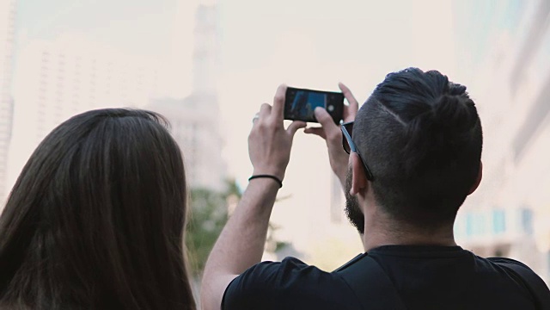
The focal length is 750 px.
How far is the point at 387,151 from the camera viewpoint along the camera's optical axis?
157 centimetres

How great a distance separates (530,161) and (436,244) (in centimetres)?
3635

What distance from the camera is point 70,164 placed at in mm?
1590

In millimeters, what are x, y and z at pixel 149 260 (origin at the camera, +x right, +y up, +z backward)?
(-267, -225, -1607)

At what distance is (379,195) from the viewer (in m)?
1.61

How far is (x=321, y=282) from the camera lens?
1.54m

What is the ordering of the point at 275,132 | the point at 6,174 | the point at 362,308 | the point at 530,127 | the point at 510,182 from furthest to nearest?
the point at 6,174 > the point at 510,182 > the point at 530,127 > the point at 275,132 > the point at 362,308

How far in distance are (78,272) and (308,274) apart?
1.55ft

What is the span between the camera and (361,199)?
1667mm

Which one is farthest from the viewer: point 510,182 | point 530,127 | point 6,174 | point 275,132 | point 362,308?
point 6,174

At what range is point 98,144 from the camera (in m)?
1.62

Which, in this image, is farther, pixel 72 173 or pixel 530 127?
pixel 530 127

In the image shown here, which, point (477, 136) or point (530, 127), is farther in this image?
point (530, 127)

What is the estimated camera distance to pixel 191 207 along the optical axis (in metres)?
1.88

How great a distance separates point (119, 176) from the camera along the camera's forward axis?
1.60 meters

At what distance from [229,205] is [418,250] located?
39994mm

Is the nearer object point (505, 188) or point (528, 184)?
point (528, 184)

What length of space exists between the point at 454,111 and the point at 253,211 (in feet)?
1.93

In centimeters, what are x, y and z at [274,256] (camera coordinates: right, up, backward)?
(-3, -634, -4719)

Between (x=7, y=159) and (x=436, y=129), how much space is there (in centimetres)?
6185

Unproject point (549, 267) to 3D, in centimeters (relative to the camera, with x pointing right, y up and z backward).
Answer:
(1273, -520, -3484)

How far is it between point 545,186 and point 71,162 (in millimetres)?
32626

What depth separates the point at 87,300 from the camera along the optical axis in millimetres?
1531
